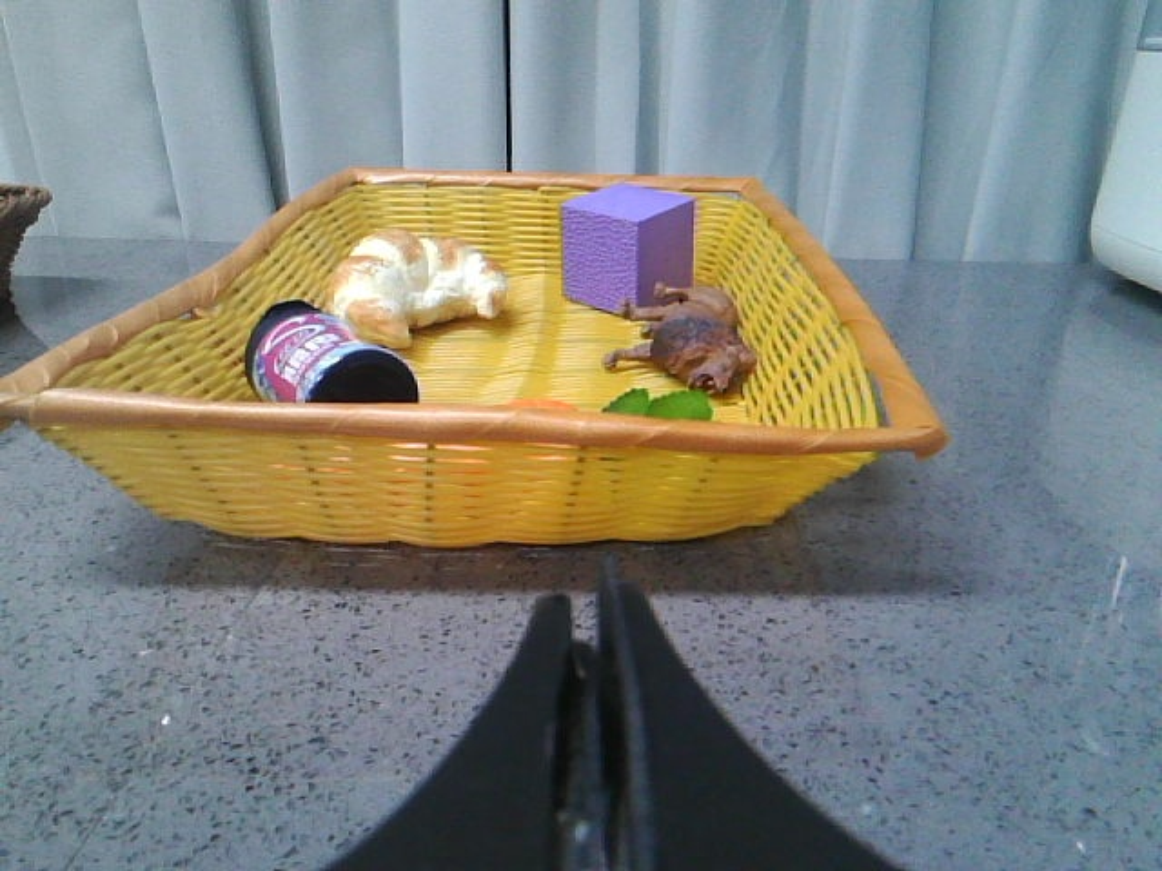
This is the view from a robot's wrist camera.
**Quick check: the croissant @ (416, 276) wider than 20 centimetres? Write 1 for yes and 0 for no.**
0

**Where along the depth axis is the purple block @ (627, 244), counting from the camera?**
About 50.8 centimetres

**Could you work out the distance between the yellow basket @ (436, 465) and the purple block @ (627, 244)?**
About 27.4 centimetres

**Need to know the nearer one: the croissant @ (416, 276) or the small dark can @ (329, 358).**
The small dark can

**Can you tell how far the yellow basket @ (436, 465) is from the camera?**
About 26.9 centimetres

